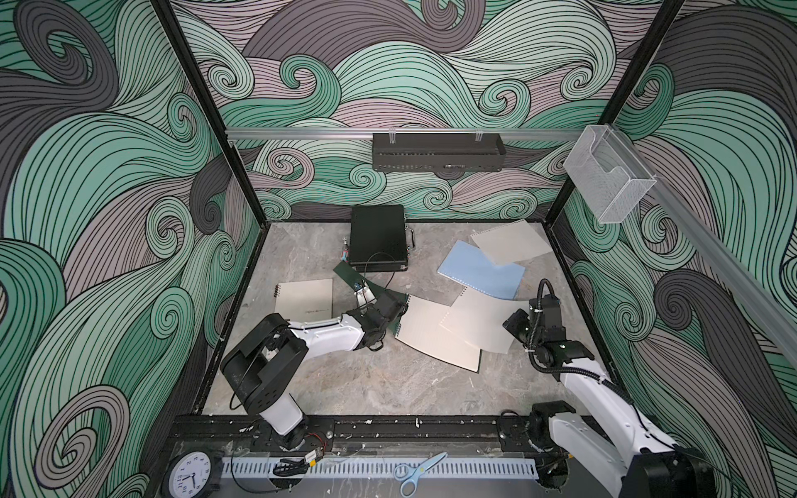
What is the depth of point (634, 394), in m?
0.844
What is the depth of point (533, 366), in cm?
61.9
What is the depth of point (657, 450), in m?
0.412
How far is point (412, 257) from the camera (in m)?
1.120
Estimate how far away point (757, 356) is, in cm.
56.5
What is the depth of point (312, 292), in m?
1.019
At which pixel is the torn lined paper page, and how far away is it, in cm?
(507, 244), 116.8 cm
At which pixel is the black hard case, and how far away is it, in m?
(377, 235), 1.135 m
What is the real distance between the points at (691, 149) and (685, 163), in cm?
3.2
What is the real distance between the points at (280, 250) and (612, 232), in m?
1.125
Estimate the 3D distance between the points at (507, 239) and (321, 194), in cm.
76.2
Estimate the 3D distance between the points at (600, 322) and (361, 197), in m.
0.929
